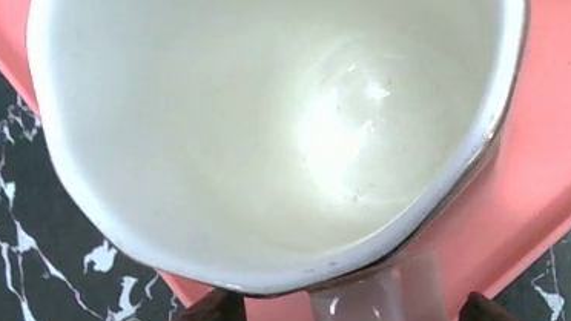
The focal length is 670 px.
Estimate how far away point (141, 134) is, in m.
0.119
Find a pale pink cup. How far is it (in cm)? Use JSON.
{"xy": [278, 8], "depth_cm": 14.3}
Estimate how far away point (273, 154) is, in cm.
15.4
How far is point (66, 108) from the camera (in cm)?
10.6
